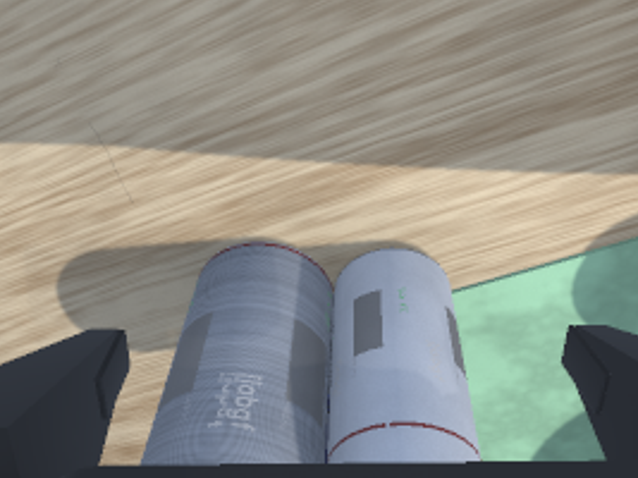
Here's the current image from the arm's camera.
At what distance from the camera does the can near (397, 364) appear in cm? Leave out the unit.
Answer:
21.5
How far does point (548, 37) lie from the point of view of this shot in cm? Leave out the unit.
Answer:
21.7
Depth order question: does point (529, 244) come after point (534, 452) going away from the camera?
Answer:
no
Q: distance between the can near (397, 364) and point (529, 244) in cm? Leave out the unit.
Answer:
9.6
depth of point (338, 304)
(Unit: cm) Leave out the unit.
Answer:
26.3
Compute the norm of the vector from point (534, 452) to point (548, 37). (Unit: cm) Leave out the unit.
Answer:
24.8
